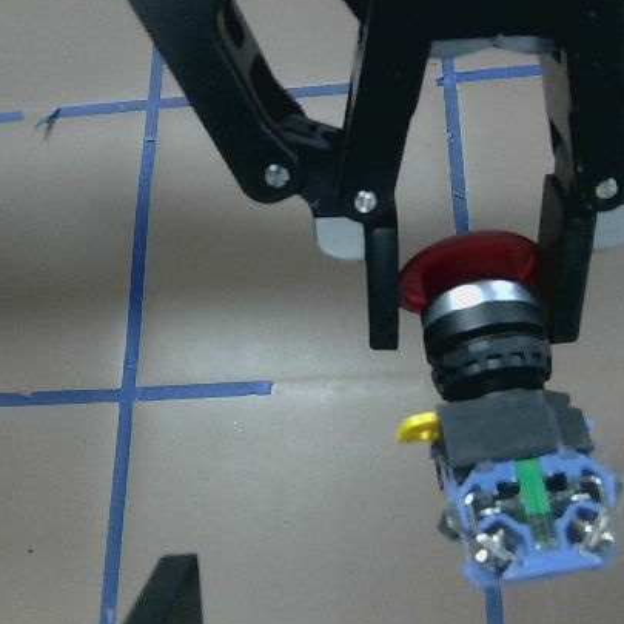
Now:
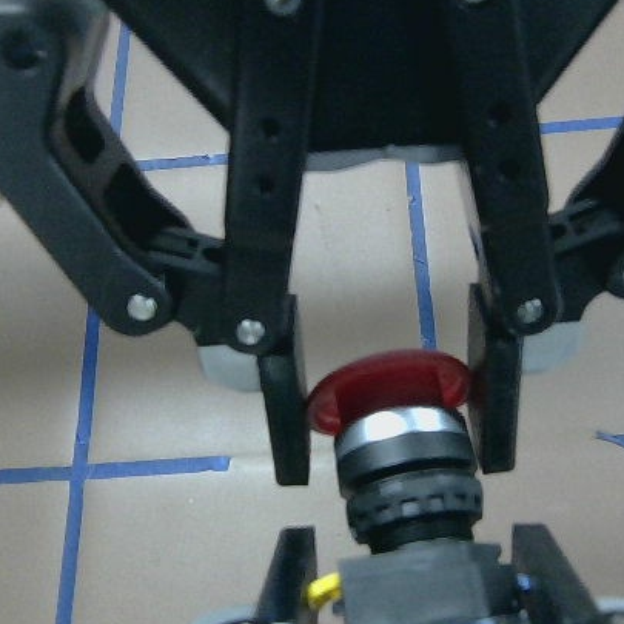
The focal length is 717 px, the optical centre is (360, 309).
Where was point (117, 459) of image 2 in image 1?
[165, 383]
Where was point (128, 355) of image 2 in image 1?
[177, 284]
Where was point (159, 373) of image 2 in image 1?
[204, 302]
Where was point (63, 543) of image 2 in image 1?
[114, 460]
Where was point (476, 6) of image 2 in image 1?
moved
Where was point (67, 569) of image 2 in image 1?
[117, 484]
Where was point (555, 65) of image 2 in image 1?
moved
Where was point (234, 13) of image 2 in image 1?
moved
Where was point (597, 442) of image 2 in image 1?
out of view
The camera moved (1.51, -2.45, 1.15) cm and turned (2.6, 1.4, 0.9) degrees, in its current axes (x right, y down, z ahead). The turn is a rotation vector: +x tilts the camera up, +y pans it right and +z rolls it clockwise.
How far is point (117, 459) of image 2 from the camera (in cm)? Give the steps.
In image 1: (165, 383)
Lens distortion: small
Without the rotation = (165, 383) rotated by (-2.6, -1.4, -0.9) degrees = (146, 420)
Parallax in y = 420 − 459 = -39 px
Pixels from centre = 420 − 309 = 111 px
Depth = (focal length × move down − pixels from centre × move ahead) ÷ parallax = (717 × (-2.45) − 111 × 1.15) ÷ (-39) = (-1756.65 − 127.65) ÷ (-39) = -1884.3 ÷ (-39) = 48.3 cm
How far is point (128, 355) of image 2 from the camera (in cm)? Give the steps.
In image 1: (177, 284)
Lens distortion: small
Without the rotation = (177, 284) rotated by (-2.6, -1.4, -0.9) degrees = (158, 320)
Parallax in y = 320 − 355 = -35 px
Pixels from centre = 320 − 309 = 11 px
Depth = (focal length × move down − pixels from centre × move ahead) ÷ parallax = (717 × (-2.45) − 11 × 1.15) ÷ (-35) = (-1756.65 − 12.65) ÷ (-35) = -1769.3 ÷ (-35) = 50.6 cm
